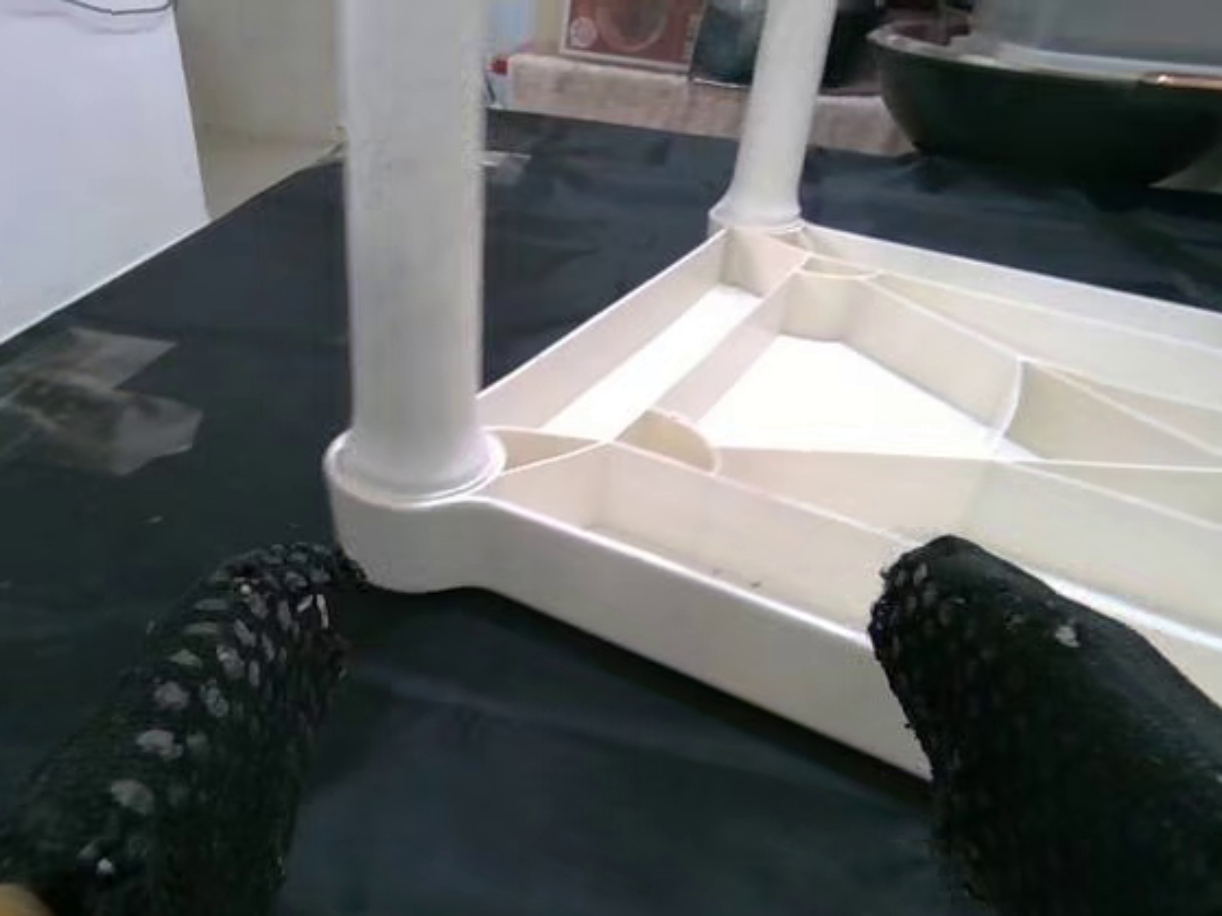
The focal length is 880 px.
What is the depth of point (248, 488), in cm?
29.7
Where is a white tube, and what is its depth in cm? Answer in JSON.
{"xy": [412, 55], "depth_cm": 19.0}
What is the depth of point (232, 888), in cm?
6.8
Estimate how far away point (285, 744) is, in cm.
7.9
